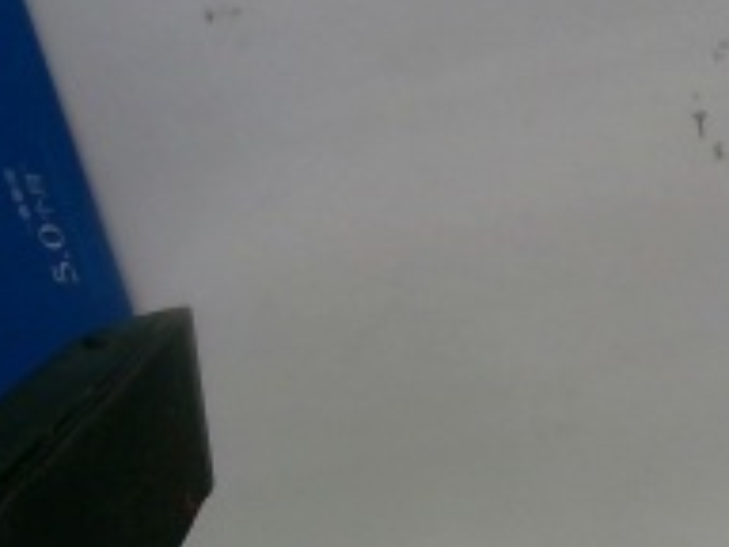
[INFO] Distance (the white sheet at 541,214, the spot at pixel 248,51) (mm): 98
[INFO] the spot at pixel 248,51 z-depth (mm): 249
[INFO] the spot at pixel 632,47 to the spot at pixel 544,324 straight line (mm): 86
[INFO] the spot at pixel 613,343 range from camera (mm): 246
